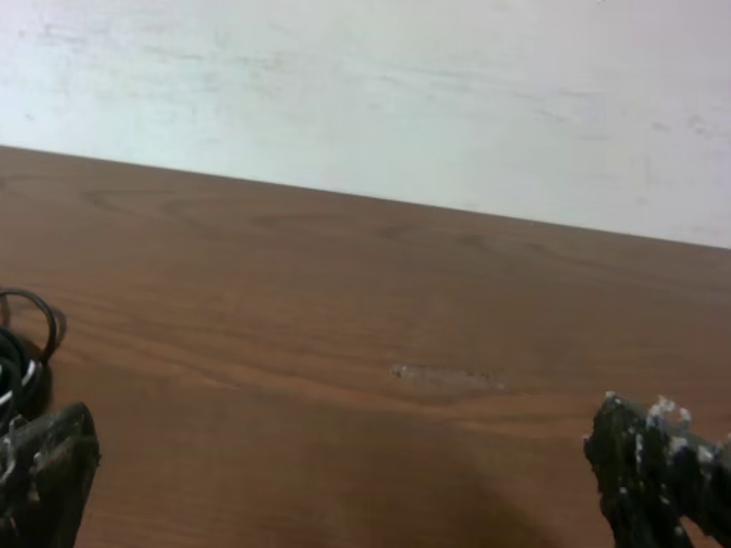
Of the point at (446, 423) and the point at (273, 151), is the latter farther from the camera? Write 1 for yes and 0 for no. 1
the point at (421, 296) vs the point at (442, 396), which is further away point at (421, 296)
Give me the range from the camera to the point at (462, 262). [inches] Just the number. 19.9
